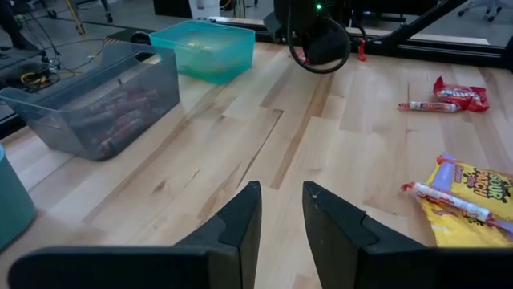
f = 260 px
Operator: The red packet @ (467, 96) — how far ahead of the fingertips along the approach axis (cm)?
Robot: The forward offset of the red packet @ (467, 96) from the gripper's fingertips along the gripper's pointing direction is 29.5 cm.
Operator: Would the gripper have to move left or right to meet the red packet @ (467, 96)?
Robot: For alignment with the red packet @ (467, 96), the direction of travel is right.
